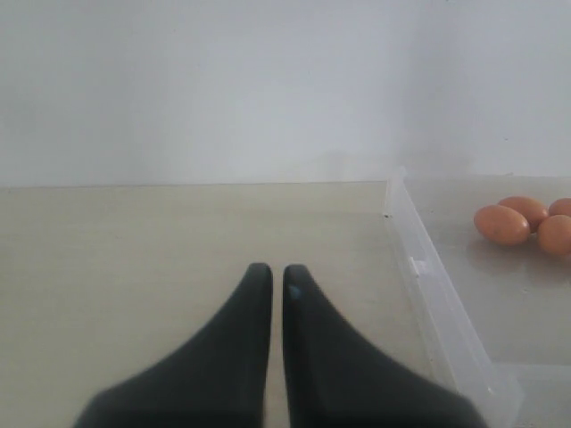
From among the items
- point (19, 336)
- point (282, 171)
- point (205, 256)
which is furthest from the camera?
point (282, 171)

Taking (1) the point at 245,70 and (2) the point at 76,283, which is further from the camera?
(1) the point at 245,70

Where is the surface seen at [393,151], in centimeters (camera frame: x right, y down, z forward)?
(11.8, -4.7, 47.6)

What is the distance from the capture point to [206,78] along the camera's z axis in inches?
17.06

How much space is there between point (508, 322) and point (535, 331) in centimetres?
1.6

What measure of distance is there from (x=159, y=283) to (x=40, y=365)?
0.093 metres

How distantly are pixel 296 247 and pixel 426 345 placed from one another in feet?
0.445

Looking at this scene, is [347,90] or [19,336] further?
[347,90]

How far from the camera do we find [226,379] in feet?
0.206

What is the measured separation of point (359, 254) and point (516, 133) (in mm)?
240

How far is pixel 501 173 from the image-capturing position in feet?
1.612

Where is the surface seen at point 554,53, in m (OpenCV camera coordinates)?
(0.262, -0.136, 0.430)

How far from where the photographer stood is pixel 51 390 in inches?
9.83

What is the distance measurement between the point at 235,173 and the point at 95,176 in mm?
152

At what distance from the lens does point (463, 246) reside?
38.1 cm

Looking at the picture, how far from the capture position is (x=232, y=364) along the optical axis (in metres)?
0.068

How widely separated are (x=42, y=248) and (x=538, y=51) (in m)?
0.494

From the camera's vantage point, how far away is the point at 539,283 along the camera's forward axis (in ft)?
1.092

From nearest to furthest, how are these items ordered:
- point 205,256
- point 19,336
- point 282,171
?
point 19,336 < point 205,256 < point 282,171

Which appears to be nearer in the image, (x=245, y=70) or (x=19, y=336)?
(x=19, y=336)

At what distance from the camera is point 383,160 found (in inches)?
18.95

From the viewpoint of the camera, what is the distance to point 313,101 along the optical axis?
0.447 m

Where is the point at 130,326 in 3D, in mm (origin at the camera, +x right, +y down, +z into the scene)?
(-102, 88, 295)
